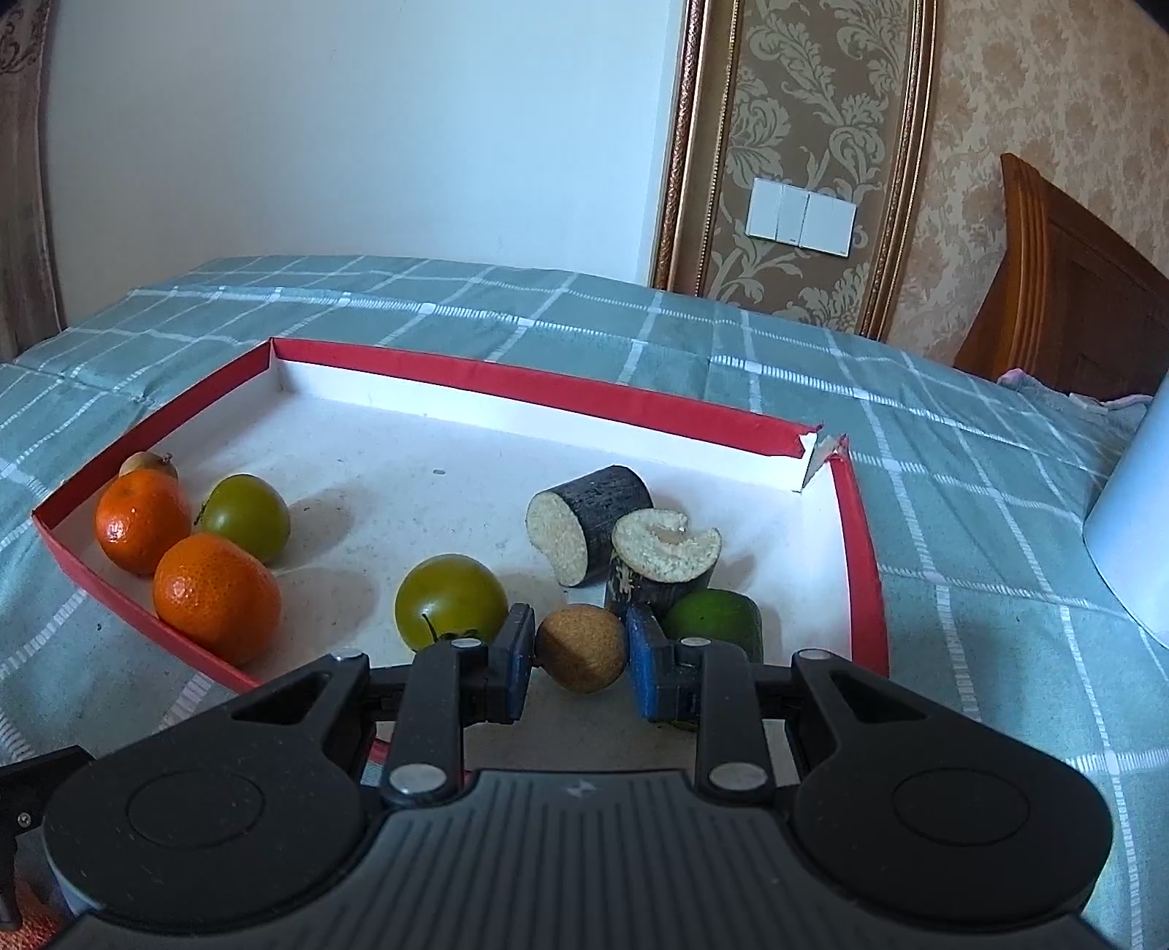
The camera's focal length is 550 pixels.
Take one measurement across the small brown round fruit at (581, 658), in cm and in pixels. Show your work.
Real size ≈ 2.3 cm
Endpoints: (581, 603), (581, 694)
Size in pixels = 694 − 603 = 91 px
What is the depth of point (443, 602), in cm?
14.9
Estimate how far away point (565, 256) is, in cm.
80.0
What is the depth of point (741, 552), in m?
0.22
